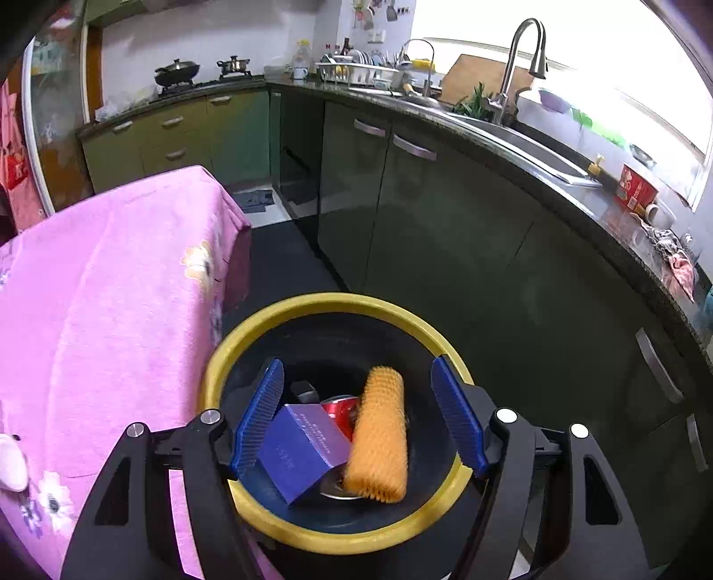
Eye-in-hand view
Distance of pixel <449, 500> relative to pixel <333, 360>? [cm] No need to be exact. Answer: 19 cm
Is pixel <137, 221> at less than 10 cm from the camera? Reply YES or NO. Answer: NO
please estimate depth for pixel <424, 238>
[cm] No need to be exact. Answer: 59 cm
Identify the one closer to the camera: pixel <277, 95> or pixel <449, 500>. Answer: pixel <449, 500>
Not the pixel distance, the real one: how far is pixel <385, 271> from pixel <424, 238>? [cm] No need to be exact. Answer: 22 cm
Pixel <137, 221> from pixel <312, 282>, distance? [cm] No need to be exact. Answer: 94 cm
